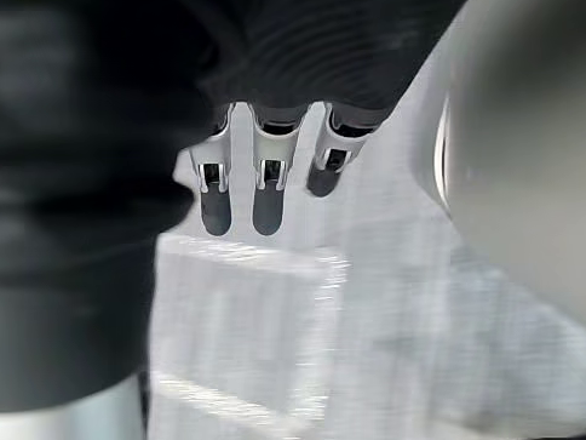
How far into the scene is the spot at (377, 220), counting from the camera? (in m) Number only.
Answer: 0.577
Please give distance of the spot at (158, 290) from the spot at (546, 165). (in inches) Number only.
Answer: 25.8
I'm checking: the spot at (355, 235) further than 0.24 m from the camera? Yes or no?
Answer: Yes.
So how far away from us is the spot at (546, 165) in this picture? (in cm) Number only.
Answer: 17.4
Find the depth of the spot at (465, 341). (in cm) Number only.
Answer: 51.4
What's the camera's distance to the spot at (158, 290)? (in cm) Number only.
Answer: 68.8
